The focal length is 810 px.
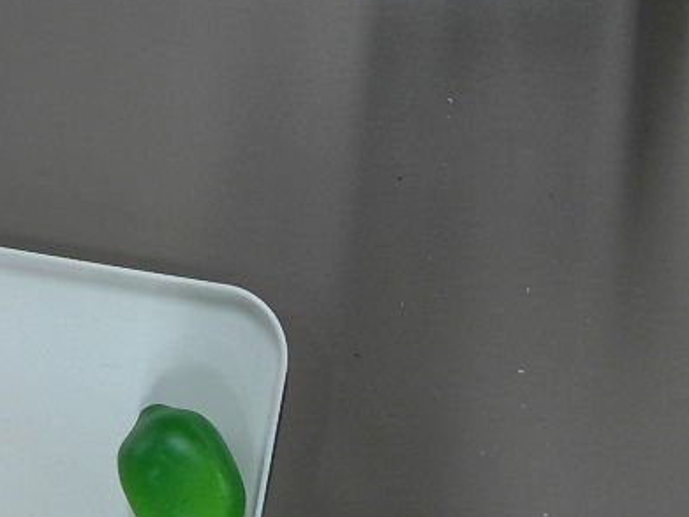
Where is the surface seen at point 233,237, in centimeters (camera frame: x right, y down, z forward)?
(-5.5, -1.0, 39.8)

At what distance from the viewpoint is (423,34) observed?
0.398 metres

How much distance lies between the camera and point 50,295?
40.3 cm

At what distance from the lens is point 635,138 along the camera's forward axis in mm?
383

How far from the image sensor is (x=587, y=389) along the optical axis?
37.3 centimetres

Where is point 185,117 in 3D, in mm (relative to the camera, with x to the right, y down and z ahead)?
(-80, -71, 407)

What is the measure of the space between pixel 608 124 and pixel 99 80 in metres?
0.251

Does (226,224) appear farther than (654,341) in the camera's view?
Yes

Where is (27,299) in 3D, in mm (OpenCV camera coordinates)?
(-162, 21, 405)

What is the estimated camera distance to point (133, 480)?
0.346 metres

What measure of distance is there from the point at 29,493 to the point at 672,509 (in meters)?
0.300

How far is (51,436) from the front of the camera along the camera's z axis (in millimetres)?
396

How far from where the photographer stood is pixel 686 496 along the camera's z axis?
36.4 centimetres

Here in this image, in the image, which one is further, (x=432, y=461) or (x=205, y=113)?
(x=205, y=113)

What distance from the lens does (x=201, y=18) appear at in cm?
41.1

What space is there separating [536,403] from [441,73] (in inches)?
6.31

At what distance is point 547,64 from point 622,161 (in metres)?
0.057

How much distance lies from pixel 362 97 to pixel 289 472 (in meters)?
0.183

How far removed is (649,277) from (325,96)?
0.563 feet

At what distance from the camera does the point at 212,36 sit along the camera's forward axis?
0.410 metres

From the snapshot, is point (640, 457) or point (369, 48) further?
point (369, 48)
